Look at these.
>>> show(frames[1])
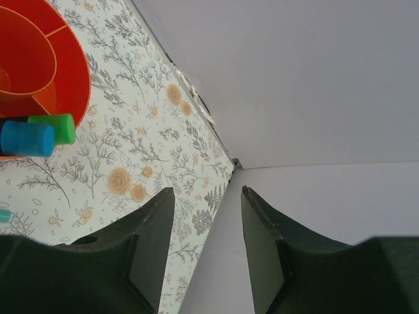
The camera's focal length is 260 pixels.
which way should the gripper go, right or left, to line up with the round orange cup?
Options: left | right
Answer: left
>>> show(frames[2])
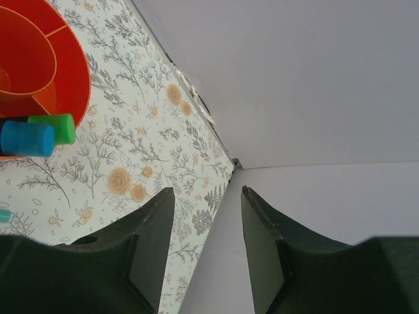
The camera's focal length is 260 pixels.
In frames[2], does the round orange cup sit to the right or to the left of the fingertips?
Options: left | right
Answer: left
